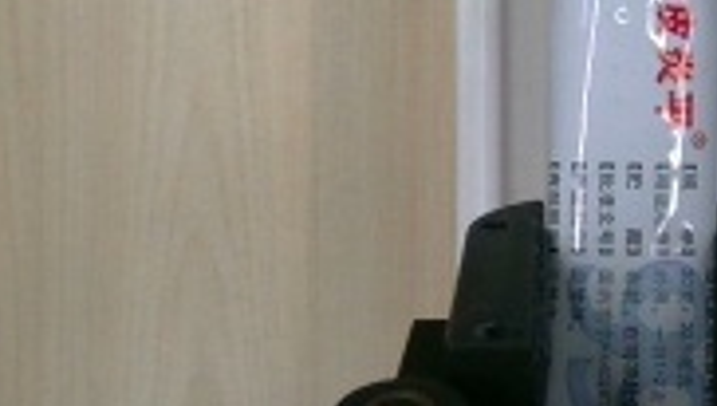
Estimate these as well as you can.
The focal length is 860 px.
**3.2 centimetres — is the tube seen at (x=632, y=92) closer than that to the camera?
[1] Yes
[2] No**
[2] No

**is the spot at pixel (x=711, y=317) further away than 6 centimetres from cam
[1] Yes
[2] No**
[1] Yes

**What's the camera's distance to the spot at pixel (x=651, y=325)?
[1] 7.7 centimetres
[2] 5.2 centimetres**
[1] 7.7 centimetres

**how far is the tube seen at (x=632, y=92) from the spot at pixel (x=120, y=112) in real life
[1] 33.9 centimetres
[2] 23.1 centimetres
[3] 10.7 centimetres
[4] 15.7 centimetres**
[2] 23.1 centimetres

**Would you say the spot at pixel (x=695, y=258) lies more than 18 centimetres from where the camera is?
[1] No
[2] Yes**
[1] No

**Give me the depth of the spot at pixel (x=258, y=104).
[1] 16.4 centimetres
[2] 27.9 centimetres**
[2] 27.9 centimetres

